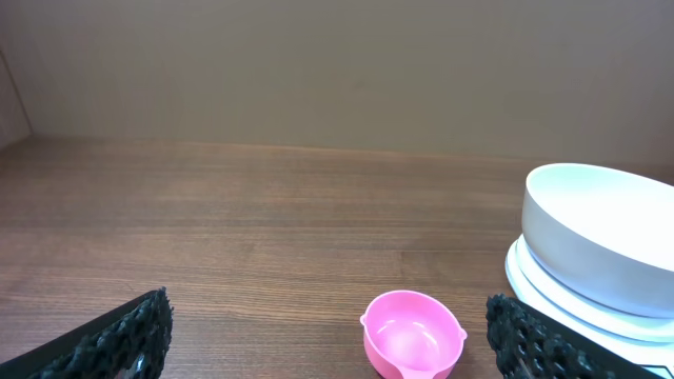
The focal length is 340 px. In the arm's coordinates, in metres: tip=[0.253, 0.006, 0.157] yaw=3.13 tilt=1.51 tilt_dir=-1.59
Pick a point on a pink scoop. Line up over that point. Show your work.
Pink scoop: at (415, 336)
Spot straight below the gripper: below the picture
Gap right in the picture ~ 0.071 m
Gap up in the picture ~ 0.117 m
Picture right, in the arm's axes = (cos(yaw), sin(yaw)) = (cos(3.13), sin(3.13)) = (-1.000, 0.012)
Picture up, in the arm's axes = (-sin(yaw), cos(yaw)) = (-0.012, -1.000)
Move = gap right * picture right + gap up * picture up = 0.071 * (-1.000, 0.012) + 0.117 * (-0.012, -1.000) = (-0.072, -0.116) m
New position = tip + move = (0.253, 0.006) + (-0.072, -0.116) = (0.181, -0.110) m
Length of the move = sqrt((-0.072)**2 + (-0.116)**2) = 0.137 m
Lined up before moving (within 0.02 m)? 0.137 >= 0.02, so no
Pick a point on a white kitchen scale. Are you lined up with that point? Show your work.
White kitchen scale: at (642, 343)
Spot straight below the gripper: below the picture
Gap right in the picture ~ 0.245 m
Gap up in the picture ~ 0.105 m
Picture right, in the arm's axes = (cos(yaw), sin(yaw)) = (cos(3.13), sin(3.13)) = (-1.000, 0.012)
Picture up, in the arm's axes = (-sin(yaw), cos(yaw)) = (-0.012, -1.000)
Move = gap right * picture right + gap up * picture up = 0.245 * (-1.000, 0.012) + 0.105 * (-0.012, -1.000) = (-0.246, -0.102) m
New position = tip + move = (0.253, 0.006) + (-0.246, -0.102) = (0.007, -0.096) m
Length of the move = sqrt((-0.246)**2 + (-0.102)**2) = 0.266 m
Lined up (within 0.02 m)? 0.266 >= 0.02, so no
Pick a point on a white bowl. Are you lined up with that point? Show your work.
White bowl: at (597, 212)
Spot straight below the gripper: below the picture
Gap right in the picture ~ 0.284 m
Gap up in the picture ~ 0.238 m
Picture right, in the arm's axes = (cos(yaw), sin(yaw)) = (cos(3.13), sin(3.13)) = (-1.000, 0.012)
Picture up, in the arm's axes = (-sin(yaw), cos(yaw)) = (-0.012, -1.000)
Move = gap right * picture right + gap up * picture up = 0.284 * (-1.000, 0.012) + 0.238 * (-0.012, -1.000) = (-0.287, -0.235) m
New position = tip + move = (0.253, 0.006) + (-0.287, -0.235) = (-0.034, -0.229) m
Length of the move = sqrt((-0.287)**2 + (-0.235)**2) = 0.371 m
Lined up (within 0.02 m)? 0.371 >= 0.02, so no
